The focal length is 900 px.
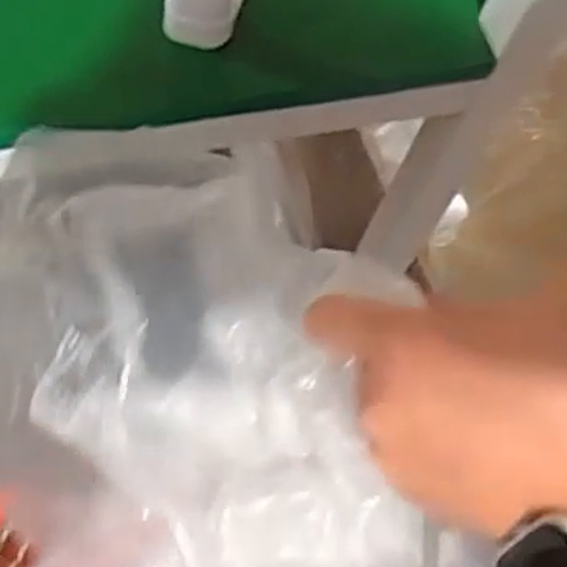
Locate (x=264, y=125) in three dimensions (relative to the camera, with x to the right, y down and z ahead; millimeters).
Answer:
(-13, -106, 595)

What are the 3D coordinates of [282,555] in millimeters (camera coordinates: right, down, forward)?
(-1, 93, 316)

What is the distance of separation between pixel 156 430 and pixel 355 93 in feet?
1.05

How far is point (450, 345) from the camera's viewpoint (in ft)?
0.93

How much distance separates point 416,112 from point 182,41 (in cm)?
17.7

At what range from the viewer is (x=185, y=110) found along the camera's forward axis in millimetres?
570

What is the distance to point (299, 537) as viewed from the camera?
0.32 metres

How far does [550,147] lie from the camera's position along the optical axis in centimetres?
122.4

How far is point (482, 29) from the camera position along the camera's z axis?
0.62 meters

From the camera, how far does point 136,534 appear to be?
0.35 metres

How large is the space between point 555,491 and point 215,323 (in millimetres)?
143

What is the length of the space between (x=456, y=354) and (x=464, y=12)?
16.72 inches

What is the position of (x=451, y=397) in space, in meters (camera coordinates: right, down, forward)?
(0.050, 0.034, 0.283)

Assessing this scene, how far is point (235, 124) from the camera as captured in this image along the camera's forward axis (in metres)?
0.59

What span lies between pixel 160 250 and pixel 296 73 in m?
0.25

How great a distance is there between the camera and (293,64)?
23.40 inches

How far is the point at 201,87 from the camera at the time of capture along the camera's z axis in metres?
0.57
